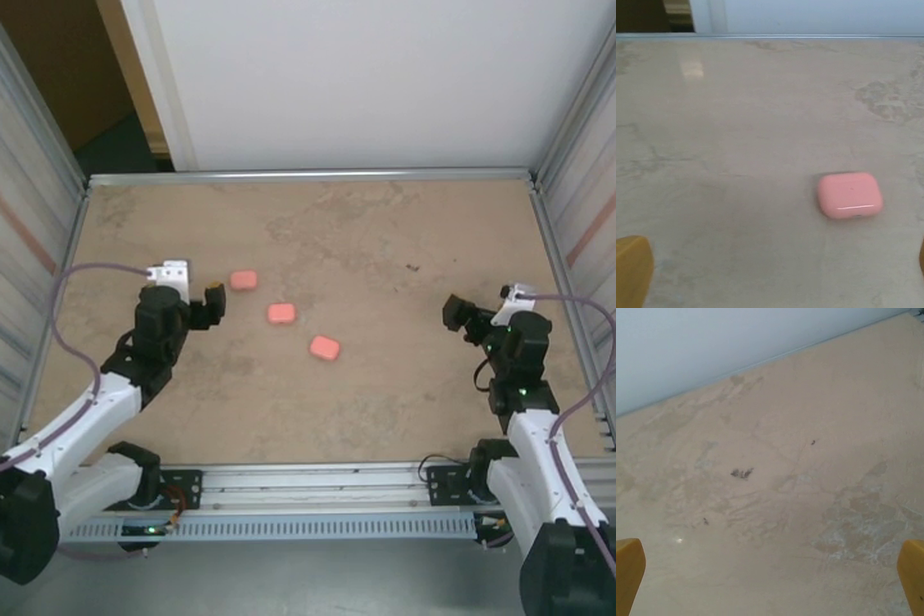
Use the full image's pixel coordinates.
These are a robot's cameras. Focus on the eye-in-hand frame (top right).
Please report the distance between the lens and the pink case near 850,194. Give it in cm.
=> Around 27.1 cm.
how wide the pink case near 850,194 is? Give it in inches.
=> 1.7 in
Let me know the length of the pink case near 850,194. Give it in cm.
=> Roughly 6.1 cm at its longest.
